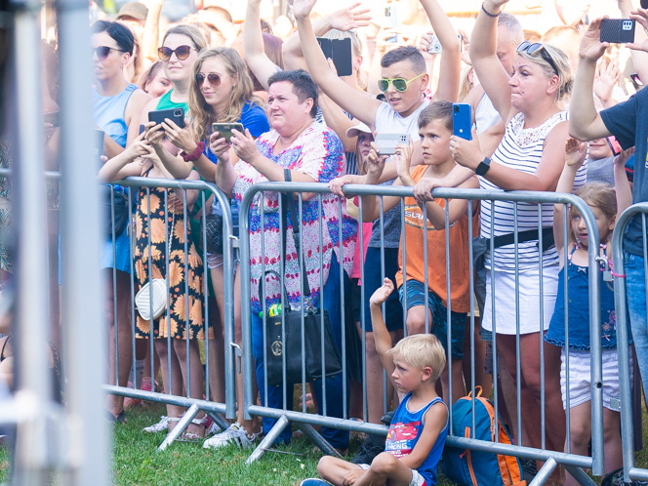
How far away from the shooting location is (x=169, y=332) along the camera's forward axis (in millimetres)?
11168

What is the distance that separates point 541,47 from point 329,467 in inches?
95.5

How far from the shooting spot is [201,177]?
11387 millimetres

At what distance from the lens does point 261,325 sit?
425 inches

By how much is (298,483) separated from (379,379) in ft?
3.79

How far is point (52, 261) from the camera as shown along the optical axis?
3.41 meters

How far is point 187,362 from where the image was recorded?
1110cm

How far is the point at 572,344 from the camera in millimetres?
8882

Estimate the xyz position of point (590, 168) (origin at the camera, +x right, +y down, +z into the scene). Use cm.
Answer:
(152, -43, 1147)

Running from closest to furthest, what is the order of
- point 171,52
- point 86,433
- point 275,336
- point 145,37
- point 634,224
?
point 86,433 < point 634,224 < point 275,336 < point 171,52 < point 145,37

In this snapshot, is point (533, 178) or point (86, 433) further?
point (533, 178)

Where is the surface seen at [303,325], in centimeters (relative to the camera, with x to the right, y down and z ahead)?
(-10, 42, 1019)

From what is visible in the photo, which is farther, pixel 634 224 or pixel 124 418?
pixel 124 418

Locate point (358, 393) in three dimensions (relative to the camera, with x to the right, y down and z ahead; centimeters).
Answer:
(19, 83, 1103)

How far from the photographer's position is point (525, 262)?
30.5 feet

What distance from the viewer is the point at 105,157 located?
11.8 m

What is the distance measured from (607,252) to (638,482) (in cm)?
149

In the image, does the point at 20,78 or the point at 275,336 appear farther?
the point at 275,336

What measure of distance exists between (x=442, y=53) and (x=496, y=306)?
2.00 meters

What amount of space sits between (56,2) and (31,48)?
3.5 inches

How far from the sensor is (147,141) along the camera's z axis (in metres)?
10.8

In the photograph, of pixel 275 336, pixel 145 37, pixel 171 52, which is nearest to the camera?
pixel 275 336

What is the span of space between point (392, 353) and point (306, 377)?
49.1 inches
